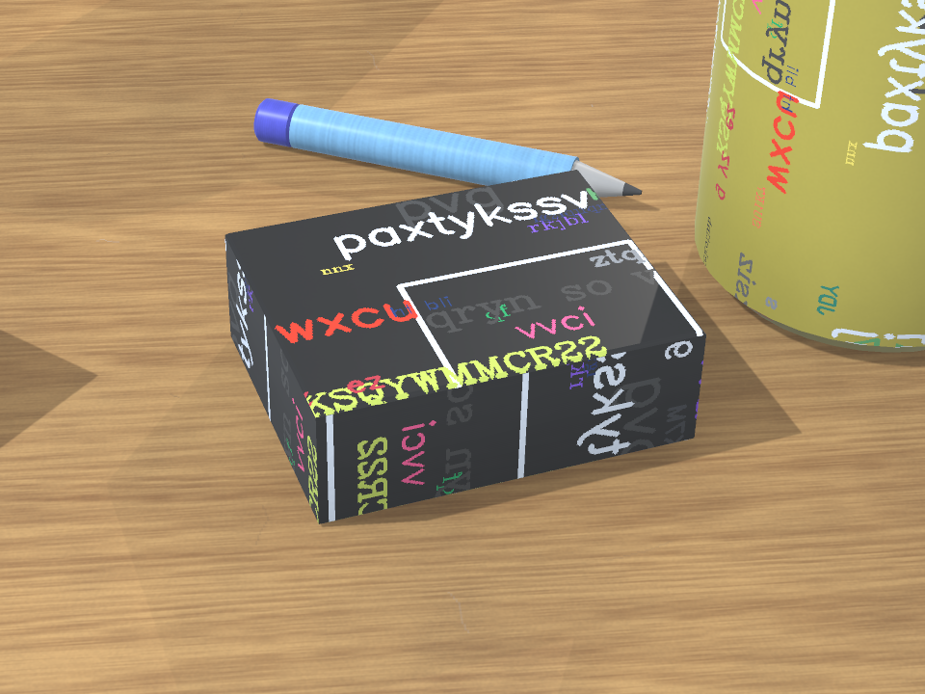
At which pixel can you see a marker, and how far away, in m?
[418, 147], 0.514 m

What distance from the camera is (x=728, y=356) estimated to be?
0.461m

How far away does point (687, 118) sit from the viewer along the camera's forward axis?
21.55 inches

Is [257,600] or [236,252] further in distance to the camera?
[236,252]

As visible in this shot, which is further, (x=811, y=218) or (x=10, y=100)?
(x=10, y=100)

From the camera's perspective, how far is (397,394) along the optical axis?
40.0 centimetres

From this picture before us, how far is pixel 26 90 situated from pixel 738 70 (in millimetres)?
211

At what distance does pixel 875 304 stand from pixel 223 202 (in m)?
0.166

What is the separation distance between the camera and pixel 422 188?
1.693ft

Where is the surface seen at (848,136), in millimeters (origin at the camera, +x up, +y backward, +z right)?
(45, -427, 82)

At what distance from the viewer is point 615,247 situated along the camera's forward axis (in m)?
0.443

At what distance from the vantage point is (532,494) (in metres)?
0.421

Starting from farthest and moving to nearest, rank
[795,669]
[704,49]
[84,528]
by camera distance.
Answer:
[704,49]
[84,528]
[795,669]

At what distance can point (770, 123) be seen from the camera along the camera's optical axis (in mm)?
438

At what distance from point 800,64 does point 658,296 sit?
0.057m

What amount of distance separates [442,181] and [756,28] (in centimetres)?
11.4

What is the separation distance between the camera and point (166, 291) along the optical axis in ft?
1.565

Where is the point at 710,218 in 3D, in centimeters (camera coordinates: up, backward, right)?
(3.0, -47.2, 5.8)
